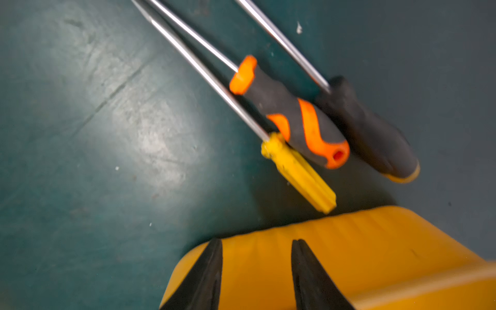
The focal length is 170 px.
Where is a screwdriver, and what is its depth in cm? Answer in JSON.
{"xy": [378, 141], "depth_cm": 11.1}
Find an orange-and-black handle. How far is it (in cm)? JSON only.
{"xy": [310, 132], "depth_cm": 9.8}
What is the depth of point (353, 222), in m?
0.139
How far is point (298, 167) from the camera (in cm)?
11.5
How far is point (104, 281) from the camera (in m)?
0.152
